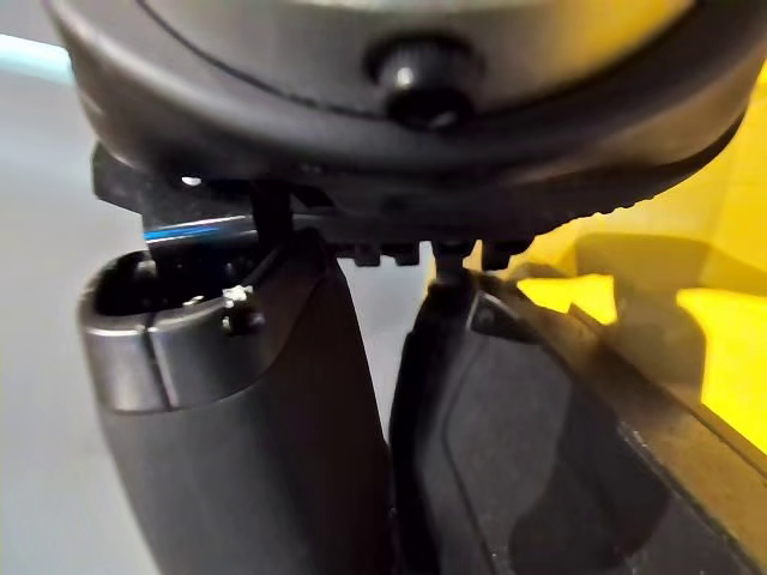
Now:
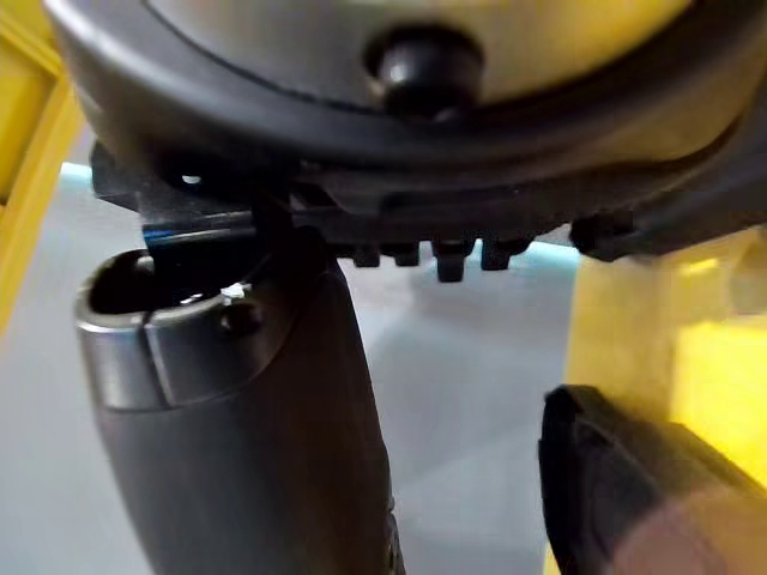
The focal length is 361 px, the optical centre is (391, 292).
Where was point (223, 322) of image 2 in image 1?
on the gripper
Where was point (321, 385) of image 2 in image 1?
on the gripper
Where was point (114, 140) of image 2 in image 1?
on the gripper
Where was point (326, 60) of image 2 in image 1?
moved
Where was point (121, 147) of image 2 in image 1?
on the gripper
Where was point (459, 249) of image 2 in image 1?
on the gripper
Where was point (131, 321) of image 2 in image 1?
on the gripper
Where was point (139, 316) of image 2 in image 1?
on the gripper
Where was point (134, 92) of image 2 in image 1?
on the gripper
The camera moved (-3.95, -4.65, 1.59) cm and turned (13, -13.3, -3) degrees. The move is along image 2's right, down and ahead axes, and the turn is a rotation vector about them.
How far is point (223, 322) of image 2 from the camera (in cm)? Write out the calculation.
Same point in image 1: it moves with the camera, so can't triangulate
Estimated depth ~ 5.0 cm
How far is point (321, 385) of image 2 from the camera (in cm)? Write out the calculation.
Same point in image 1: it moves with the camera, so can't triangulate
Estimated depth ~ 6.2 cm
